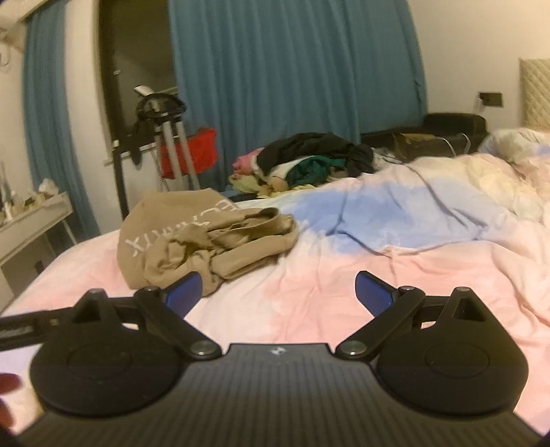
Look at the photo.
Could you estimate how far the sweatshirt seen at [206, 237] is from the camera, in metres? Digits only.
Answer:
0.38
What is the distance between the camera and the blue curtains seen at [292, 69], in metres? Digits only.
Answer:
1.50
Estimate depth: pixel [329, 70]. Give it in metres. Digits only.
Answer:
1.53
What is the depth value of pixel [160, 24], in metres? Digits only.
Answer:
1.40
